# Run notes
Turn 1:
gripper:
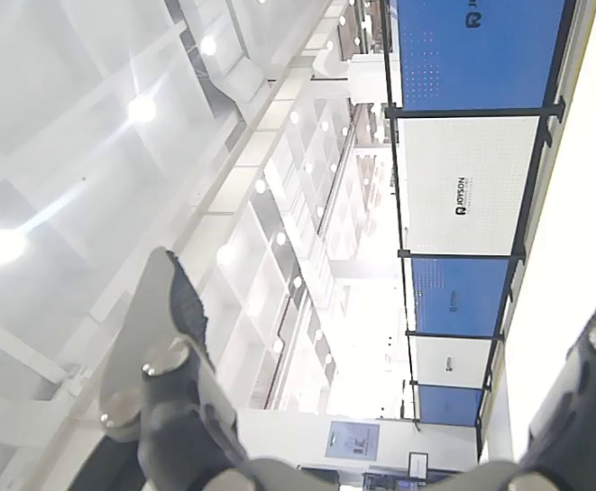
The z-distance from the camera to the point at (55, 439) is 4.95 metres.
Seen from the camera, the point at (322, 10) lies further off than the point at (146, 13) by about 2.48 metres.
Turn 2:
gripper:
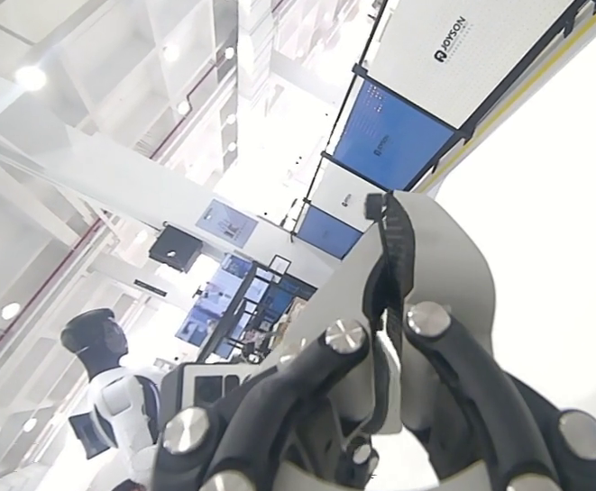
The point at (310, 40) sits 6.83 metres from the camera.
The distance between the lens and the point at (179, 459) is 0.08 metres.
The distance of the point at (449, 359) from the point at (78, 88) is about 6.87 metres.
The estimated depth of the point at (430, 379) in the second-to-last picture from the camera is 4.54 metres.
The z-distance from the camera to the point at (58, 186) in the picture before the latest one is 4.57 metres.
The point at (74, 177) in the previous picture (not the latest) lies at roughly 4.70 metres from the camera.
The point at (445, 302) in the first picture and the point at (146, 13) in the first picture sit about 4.46 metres from each other.
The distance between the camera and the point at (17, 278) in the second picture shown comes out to 6.94 metres.
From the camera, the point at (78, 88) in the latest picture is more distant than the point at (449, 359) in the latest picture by 5.95 metres.
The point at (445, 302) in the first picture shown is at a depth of 3.61 metres.
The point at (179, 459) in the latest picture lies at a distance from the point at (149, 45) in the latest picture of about 7.29 metres.
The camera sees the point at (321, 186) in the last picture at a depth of 4.45 metres.
